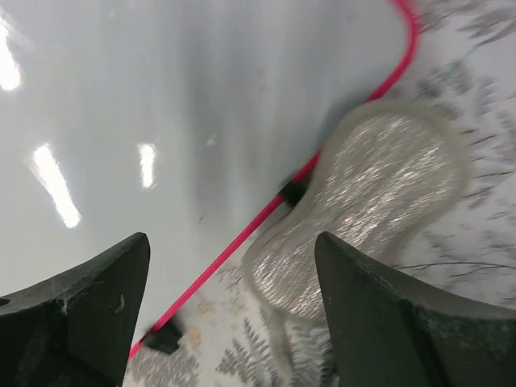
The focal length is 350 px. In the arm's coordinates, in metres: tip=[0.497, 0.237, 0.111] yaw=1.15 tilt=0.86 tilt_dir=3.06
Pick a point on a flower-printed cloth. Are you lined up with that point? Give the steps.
Flower-printed cloth: pixel (489, 72)
Where the gripper would land if lowered vertically: (286, 213)
Gap right in the picture ≈ 0.118 m
Gap up in the picture ≈ 0.086 m
Picture right, in the arm's axes = (cos(yaw), sin(yaw)) = (cos(1.15), sin(1.15)) = (0.408, 0.913)
Picture up, in the arm's axes = (-sin(yaw), cos(yaw)) = (-0.913, 0.408)
Move = gap right * picture right + gap up * picture up = 0.118 * (0.408, 0.913) + 0.086 * (-0.913, 0.408) = (-0.030, 0.143) m
New position = tip + move = (0.497, 0.237) + (-0.030, 0.143) = (0.467, 0.380) m
Distance to move = sqrt((-0.030)^2 + 0.143^2) = 0.146 m
Lined up (within 0.02 m)? 0.146 >= 0.02, so no
